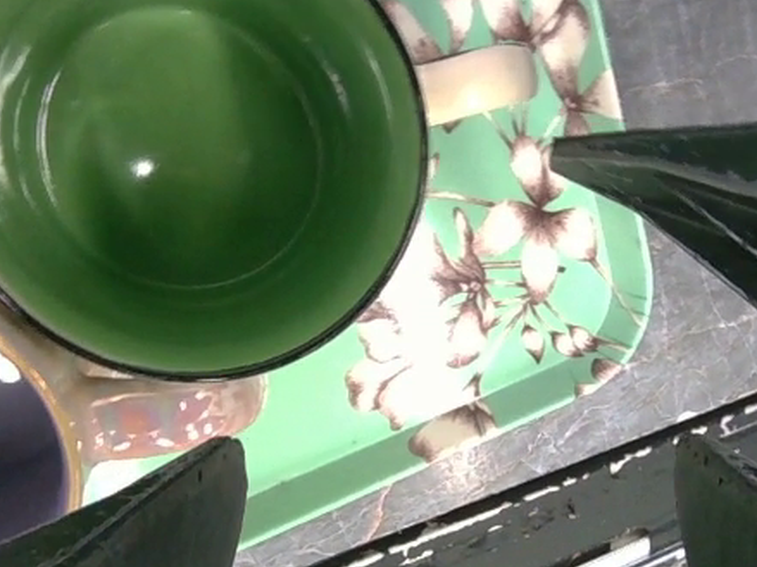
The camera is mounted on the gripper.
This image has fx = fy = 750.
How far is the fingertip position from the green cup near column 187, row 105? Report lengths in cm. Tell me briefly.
About 16.5 cm from the green cup.
